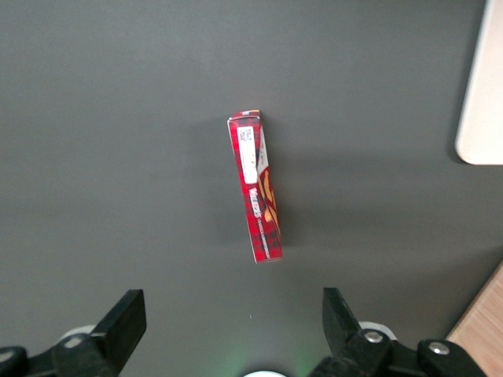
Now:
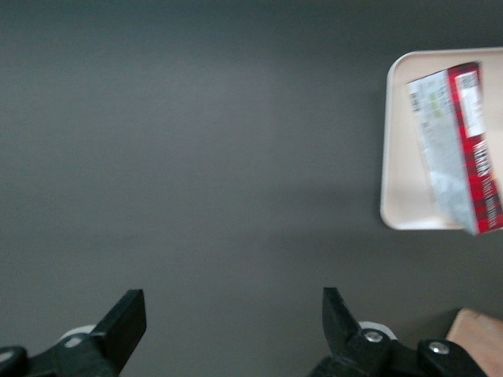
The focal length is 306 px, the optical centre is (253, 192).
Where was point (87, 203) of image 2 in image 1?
[154, 130]
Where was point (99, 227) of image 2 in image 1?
[166, 157]
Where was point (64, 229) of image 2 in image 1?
[128, 159]
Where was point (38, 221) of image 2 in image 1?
[101, 149]
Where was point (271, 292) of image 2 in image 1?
[340, 225]
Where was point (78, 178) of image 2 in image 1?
[145, 103]
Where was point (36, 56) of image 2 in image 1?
out of view
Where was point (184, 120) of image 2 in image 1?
[266, 39]
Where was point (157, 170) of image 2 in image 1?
[232, 96]
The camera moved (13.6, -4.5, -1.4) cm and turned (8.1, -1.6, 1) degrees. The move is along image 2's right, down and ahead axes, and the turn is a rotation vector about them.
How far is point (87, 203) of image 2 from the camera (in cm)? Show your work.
Match in image 1: (154, 130)
Lens distortion: small
With the camera's turn undone = (154, 130) rotated by (-8.1, 1.6, -1) degrees = (164, 176)
Shift in x = 164 - 87 = 77 px
Pixels from centre = 164 - 253 = -89 px
Depth = (focal length * move right - pixels from centre * move ahead) / shift = (306 * 13.6 - (-89) * (-1.4)) / 77 = (4161.6 - 124.6) / 77 = 4037 / 77 = 52.4 cm
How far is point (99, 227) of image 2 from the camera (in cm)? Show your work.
Match in image 1: (166, 157)
Lens distortion: small
With the camera's turn undone = (166, 157) rotated by (-8.1, 1.6, -1) degrees = (175, 202)
Shift in x = 175 - 99 = 76 px
Pixels from centre = 175 - 253 = -78 px
Depth = (focal length * move right - pixels from centre * move ahead) / shift = (306 * 13.6 - (-78) * (-1.4)) / 76 = (4161.6 - 109.2) / 76 = 4052.4 / 76 = 53.3 cm
